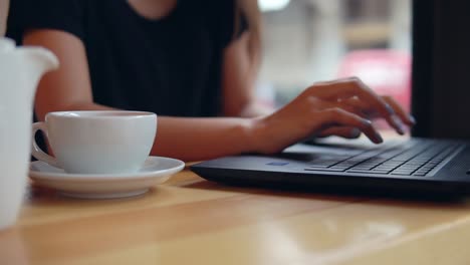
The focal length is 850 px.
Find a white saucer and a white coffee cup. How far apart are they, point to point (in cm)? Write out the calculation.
White saucer: pixel (105, 181), depth ≈ 81.3 cm
White coffee cup: pixel (96, 141), depth ≈ 82.9 cm
Gap in the image plane ≈ 4.0 cm
Depth gap = 82.9 − 81.3 = 1.6 cm
Total distance = √(gap in the image plane² + depth gap²) = √(4.0² + 1.6²) = 4.3 cm
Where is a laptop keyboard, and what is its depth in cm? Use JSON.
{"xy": [392, 160], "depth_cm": 95.2}
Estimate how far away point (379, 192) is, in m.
0.837
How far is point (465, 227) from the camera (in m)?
0.755
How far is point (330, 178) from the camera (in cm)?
84.5
